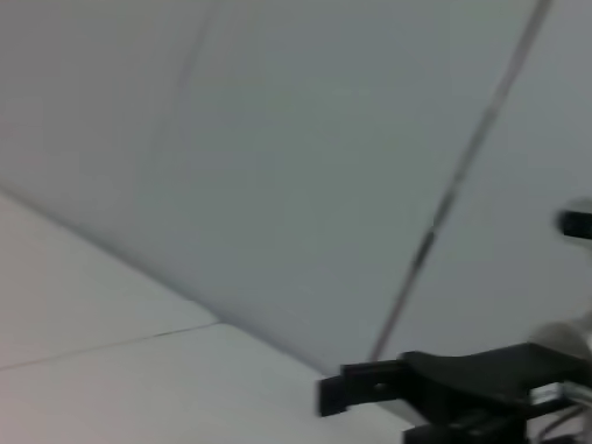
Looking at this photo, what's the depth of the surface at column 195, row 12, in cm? Looks like 94.1 centimeters.
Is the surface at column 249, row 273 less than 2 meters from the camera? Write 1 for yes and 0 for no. 1
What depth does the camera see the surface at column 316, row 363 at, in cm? 87.1 centimeters.
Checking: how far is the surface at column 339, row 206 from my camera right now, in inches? Roughly 34.2 inches.
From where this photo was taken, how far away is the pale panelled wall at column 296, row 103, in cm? Its depth is about 88.9 centimeters.
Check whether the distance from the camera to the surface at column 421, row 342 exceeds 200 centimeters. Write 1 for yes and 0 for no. 0
